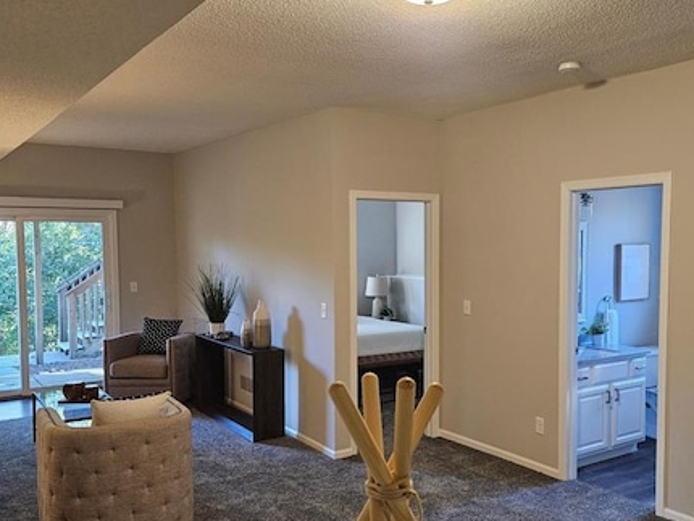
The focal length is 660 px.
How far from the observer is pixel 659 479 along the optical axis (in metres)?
3.77

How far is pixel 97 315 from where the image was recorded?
303 inches

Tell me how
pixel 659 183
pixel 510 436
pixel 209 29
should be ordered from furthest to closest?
pixel 510 436 > pixel 659 183 > pixel 209 29

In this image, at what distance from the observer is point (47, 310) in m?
7.41

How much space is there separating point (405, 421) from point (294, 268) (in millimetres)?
4349

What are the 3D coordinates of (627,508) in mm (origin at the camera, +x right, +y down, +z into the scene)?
(1717, 1525, 3898)

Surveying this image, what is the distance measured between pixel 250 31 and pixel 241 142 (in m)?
3.24

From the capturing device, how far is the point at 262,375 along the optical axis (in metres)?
5.54

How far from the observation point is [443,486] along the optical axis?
4349 millimetres

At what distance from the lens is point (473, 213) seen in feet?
16.9

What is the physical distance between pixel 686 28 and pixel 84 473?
3.67m

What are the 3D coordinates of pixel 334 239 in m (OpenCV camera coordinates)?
(-0.08, -0.15, 5.00)

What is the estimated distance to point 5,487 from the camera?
4.58 meters

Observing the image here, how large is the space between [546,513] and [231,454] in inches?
97.6

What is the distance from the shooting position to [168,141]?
6.90m

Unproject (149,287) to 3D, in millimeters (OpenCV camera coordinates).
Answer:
(-2293, 327, 7926)

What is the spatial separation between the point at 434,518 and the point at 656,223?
374 centimetres

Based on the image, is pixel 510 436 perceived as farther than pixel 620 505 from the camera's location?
Yes

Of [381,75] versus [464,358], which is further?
[464,358]

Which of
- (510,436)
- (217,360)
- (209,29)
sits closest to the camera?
(209,29)

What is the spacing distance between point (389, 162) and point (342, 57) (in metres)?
1.66

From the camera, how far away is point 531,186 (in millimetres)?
4632

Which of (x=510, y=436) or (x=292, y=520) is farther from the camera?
(x=510, y=436)
